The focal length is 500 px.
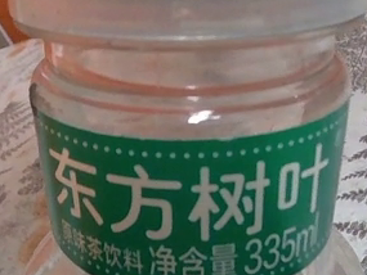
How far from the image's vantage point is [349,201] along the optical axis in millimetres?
218

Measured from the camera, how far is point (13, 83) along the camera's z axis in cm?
56.0

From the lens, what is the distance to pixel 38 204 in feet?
1.069

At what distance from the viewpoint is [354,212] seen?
0.212m

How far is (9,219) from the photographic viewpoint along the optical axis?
1.069ft

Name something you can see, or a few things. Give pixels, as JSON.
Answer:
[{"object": "shiny green label", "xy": [190, 207]}]
